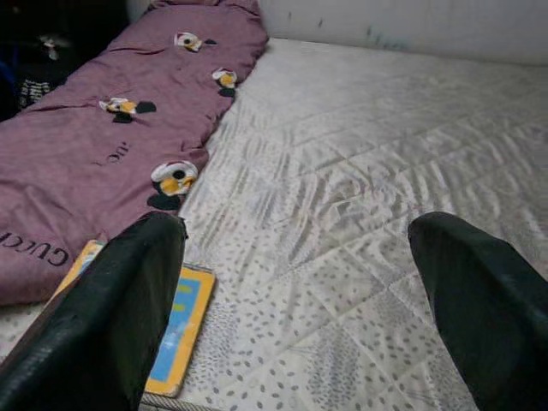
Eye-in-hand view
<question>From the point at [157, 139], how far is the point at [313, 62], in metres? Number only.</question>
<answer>0.659</answer>
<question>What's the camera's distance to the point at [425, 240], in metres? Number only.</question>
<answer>0.095</answer>
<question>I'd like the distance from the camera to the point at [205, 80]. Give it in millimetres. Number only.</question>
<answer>945</answer>
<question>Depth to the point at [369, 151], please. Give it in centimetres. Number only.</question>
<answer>77.2</answer>
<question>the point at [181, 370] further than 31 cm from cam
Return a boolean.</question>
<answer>true</answer>
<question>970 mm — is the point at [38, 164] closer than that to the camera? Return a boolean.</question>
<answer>true</answer>
